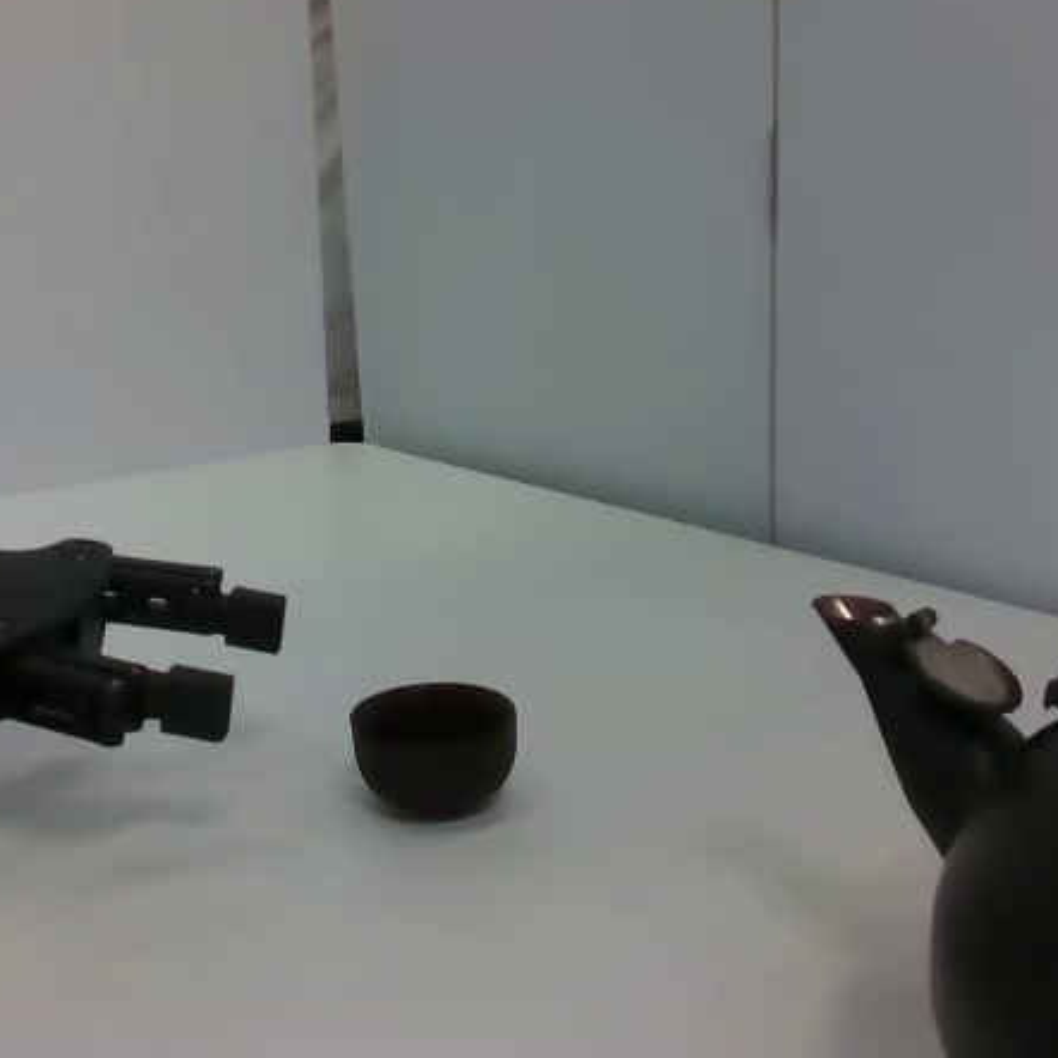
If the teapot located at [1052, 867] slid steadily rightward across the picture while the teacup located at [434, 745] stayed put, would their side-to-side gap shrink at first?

no

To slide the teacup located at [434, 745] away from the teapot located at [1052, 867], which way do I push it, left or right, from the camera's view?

left

